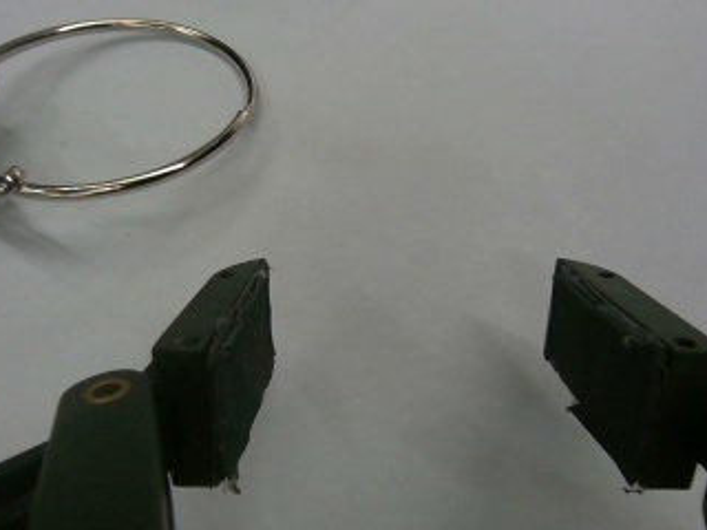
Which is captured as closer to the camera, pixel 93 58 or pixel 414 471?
pixel 414 471

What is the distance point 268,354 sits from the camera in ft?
0.300

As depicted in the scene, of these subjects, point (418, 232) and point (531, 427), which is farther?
point (418, 232)

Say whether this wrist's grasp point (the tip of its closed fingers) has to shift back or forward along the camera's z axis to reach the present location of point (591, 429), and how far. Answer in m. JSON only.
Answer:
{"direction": "back", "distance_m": 0.030}

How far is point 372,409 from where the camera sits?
0.114m

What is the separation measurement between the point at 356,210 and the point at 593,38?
11.5 centimetres

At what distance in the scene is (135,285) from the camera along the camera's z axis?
0.428 feet

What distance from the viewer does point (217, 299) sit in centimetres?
7.5

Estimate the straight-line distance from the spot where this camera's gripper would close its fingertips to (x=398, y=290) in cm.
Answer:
1.6

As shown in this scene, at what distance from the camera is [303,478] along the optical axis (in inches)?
4.21

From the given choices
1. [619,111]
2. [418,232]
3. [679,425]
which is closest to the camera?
[679,425]

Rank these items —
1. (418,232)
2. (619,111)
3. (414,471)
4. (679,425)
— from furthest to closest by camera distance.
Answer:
(619,111)
(418,232)
(414,471)
(679,425)

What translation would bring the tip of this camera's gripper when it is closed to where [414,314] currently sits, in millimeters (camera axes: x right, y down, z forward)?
(4, 6, 13)

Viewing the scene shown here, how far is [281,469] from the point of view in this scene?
108 millimetres

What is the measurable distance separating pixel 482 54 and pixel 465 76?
0.014 meters

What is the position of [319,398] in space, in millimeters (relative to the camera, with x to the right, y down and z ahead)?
(-8, 32, 115)

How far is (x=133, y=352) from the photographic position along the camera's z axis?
122mm

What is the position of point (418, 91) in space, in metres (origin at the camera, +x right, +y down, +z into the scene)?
(0.022, -0.059, 0.162)

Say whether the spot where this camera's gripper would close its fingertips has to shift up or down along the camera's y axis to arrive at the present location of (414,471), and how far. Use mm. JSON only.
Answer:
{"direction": "down", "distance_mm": 40}

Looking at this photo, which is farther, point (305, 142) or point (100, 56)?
point (100, 56)

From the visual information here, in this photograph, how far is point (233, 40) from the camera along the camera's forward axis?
0.176m

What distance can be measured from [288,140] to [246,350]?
0.094 metres

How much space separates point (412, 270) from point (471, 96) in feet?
0.230

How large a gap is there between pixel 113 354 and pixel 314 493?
0.061 meters

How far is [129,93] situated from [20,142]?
3.7 cm

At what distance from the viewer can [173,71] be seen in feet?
0.554

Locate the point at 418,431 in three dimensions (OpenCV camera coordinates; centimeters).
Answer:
(1.5, 3.9, 11.1)
